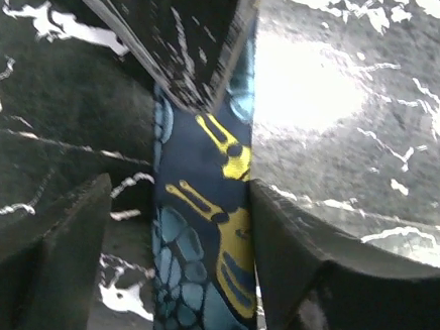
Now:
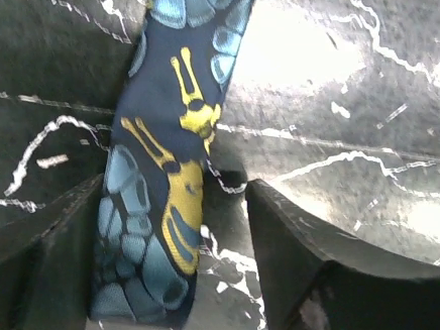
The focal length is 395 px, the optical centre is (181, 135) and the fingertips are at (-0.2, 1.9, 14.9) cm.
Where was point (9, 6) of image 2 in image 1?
[104, 66]
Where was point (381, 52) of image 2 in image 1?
out of view
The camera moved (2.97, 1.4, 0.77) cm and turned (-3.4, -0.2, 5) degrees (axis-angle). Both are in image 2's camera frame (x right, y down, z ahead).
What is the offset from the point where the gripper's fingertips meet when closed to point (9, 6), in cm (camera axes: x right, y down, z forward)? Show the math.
Match in image 1: (104, 66)
Lens distortion: small
With the camera's turn undone = (104, 66) rotated by (3.4, 0.2, -5) degrees = (98, 49)
Shift in x = 98 − 9 = 89 px
Pixels from centre = 98 − 181 = -83 px
Depth = (focal length × move right − pixels from centre × move ahead) ÷ shift = (395 × 2.97 − (-83) × 0.77) ÷ 89 = (1173.15 − (-63.91)) ÷ 89 = 1237.06 ÷ 89 = 13.9 cm
Right of the camera = (x − centre x) × depth ÷ focal length = (9 − 181) × 13.9 ÷ 395 = -6.1 cm
Down from the camera = (y − centre y) × depth ÷ focal length = (6 − 135) × 13.9 ÷ 395 = -4.5 cm
From the fingertips = (right, down, depth) − fingertips = (-6.1, -4.5, 13.9) − (-0.2, 1.9, 14.9) = (-5.9, -6.4, -1.0) cm
Is that point where the fingertips would close? no
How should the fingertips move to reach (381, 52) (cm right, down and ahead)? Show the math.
Match in image 1: out of view, so can't triangulate
Depth ≈ 15.4 cm
Right of the camera = (x − centre x) × depth ÷ focal length = (381 − 181) × 15.4 ÷ 395 = 7.8 cm
Down from the camera = (y − centre y) × depth ÷ focal length = (52 − 135) × 15.4 ÷ 395 = -3.2 cm
From the fingertips = (right, down, depth) − fingertips = (7.8, -3.2, 15.4) − (-0.2, 1.9, 14.9) = (8.0, -5.1, 0.5) cm
Is that point where the fingertips would close? no
